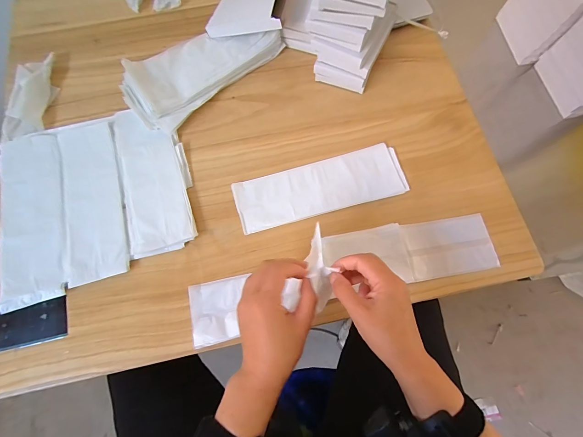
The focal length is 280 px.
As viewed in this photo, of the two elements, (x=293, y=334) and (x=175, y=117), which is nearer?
(x=293, y=334)

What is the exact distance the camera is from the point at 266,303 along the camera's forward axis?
26.6 cm

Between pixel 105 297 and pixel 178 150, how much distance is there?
24.0 centimetres

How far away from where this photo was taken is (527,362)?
32.92 inches

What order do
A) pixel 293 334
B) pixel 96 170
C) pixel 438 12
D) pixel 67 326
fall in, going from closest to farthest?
pixel 293 334 → pixel 67 326 → pixel 96 170 → pixel 438 12

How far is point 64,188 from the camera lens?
1.436 feet

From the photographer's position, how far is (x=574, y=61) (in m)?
0.482

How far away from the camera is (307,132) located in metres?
0.467

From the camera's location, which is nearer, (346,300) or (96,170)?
(346,300)

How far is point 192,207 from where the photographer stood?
424 millimetres

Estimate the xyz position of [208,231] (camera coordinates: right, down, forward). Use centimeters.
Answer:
(-12.3, 1.9, 41.7)

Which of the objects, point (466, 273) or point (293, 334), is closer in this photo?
point (293, 334)

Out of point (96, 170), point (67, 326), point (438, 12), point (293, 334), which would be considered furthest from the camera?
point (438, 12)

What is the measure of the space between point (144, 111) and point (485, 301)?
103.4 centimetres

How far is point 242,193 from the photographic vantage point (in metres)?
0.431

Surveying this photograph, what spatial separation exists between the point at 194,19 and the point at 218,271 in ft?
1.612

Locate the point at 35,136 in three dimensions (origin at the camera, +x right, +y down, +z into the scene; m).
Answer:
(-0.420, -0.134, 0.459)

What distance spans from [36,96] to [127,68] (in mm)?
183

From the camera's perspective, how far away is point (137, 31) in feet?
1.757

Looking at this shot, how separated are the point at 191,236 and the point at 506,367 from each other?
3.246ft

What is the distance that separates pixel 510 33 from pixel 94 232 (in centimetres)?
84.7

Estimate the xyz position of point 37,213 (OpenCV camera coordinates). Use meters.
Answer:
(-0.385, -0.008, 0.425)

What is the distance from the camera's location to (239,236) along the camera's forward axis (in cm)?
41.4
